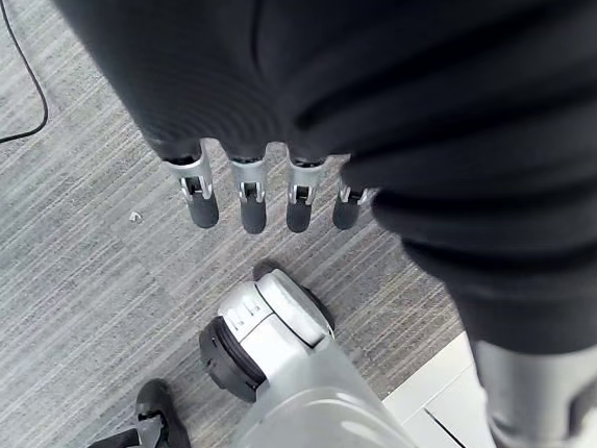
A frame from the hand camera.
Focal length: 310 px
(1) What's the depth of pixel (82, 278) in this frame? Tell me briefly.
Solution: Roughly 58.3 cm from the viewpoint.
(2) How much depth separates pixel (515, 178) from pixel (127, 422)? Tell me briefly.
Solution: About 52.6 cm.
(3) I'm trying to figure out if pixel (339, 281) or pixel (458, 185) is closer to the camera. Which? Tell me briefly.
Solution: That's pixel (458, 185).
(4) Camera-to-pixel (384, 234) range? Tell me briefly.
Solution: Depth: 57.6 cm.
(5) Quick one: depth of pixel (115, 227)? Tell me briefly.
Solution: 56.5 cm, roughly.
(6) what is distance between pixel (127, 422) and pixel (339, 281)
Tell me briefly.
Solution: Somewhere around 47.5 cm.
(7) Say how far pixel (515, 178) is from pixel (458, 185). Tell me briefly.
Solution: I'd say 1.0 cm.
